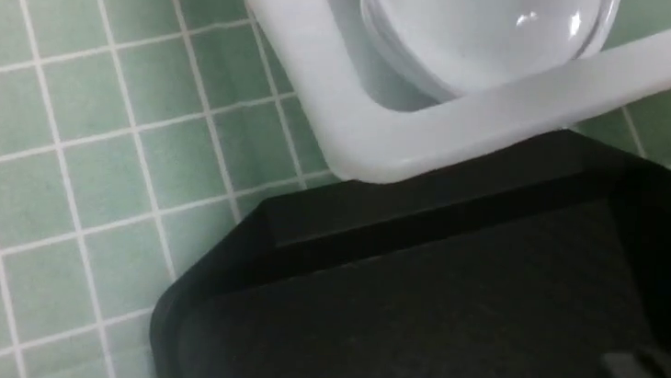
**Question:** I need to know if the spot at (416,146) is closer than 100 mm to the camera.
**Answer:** No.

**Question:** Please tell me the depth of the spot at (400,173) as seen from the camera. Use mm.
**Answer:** 305 mm.

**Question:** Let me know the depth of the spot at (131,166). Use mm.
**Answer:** 439 mm.

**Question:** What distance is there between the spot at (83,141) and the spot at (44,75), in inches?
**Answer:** 1.6 in.

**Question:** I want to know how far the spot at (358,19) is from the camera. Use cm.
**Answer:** 46.5 cm.

